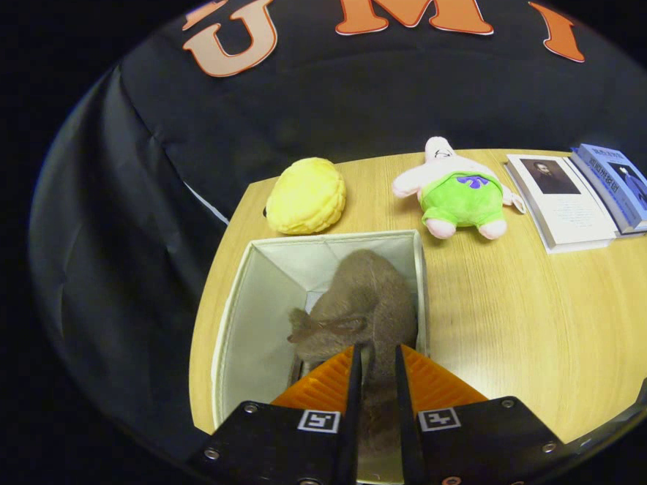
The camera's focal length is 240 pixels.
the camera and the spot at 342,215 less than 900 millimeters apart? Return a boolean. true
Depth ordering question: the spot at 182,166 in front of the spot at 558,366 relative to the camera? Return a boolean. false
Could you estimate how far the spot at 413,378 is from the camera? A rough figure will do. Depth: 92 millimeters.
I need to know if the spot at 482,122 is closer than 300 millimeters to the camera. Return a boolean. false
